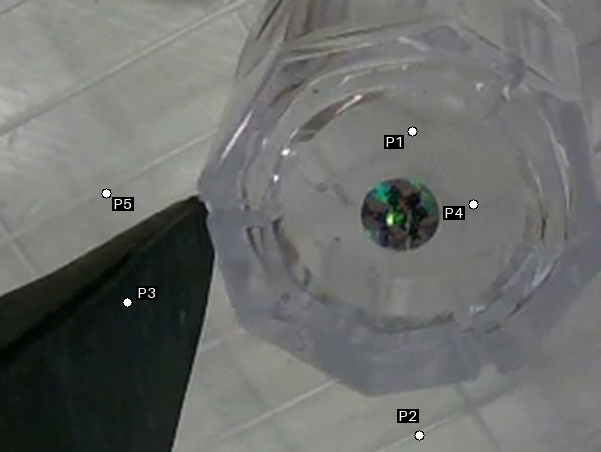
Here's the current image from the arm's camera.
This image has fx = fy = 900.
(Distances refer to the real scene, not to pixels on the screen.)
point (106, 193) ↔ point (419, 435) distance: 5.2 in
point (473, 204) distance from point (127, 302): 2.2 in
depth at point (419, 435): 12.3 in
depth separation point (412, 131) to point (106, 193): 6.3 in
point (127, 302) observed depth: 4.5 in
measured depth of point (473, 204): 5.5 in
